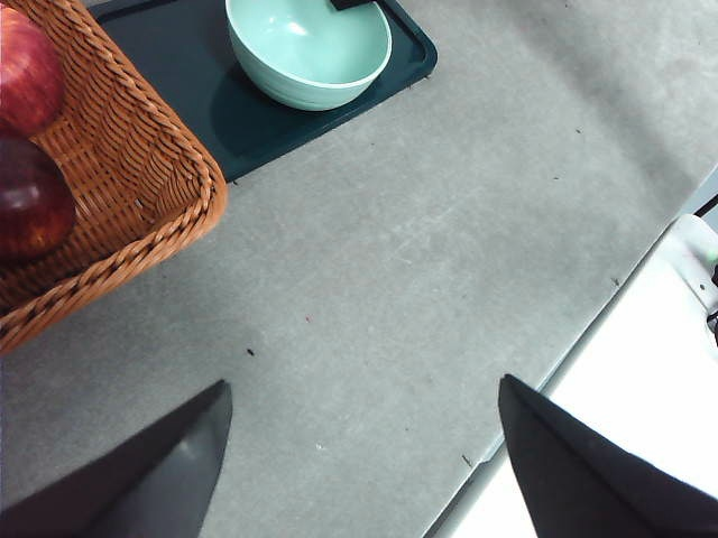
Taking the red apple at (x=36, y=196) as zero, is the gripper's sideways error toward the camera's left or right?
right
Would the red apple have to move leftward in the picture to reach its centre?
no
